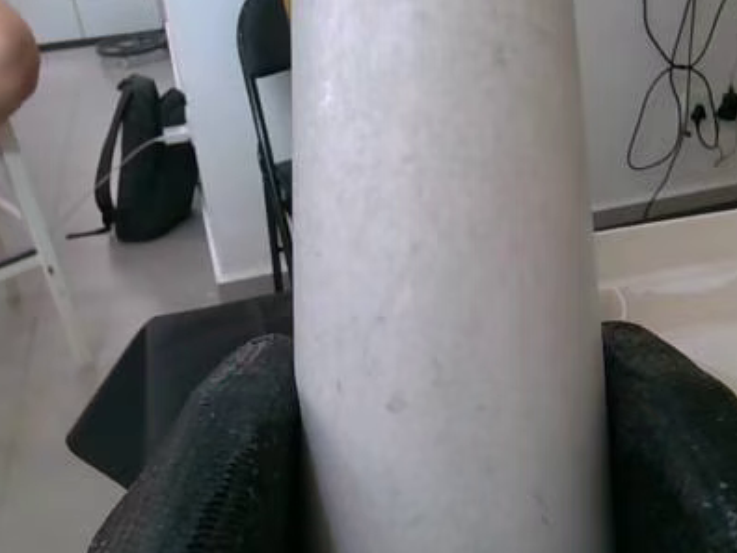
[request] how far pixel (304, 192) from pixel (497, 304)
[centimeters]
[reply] The distance separating pixel (304, 192) and pixel (497, 304) is roughly 2.5 centimeters.
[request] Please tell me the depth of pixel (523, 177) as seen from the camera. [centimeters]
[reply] Pixel (523, 177) is at a depth of 7.4 centimeters.
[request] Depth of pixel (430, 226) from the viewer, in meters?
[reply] The camera is separated from pixel (430, 226) by 0.072 meters.
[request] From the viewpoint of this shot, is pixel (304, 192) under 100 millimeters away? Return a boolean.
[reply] True
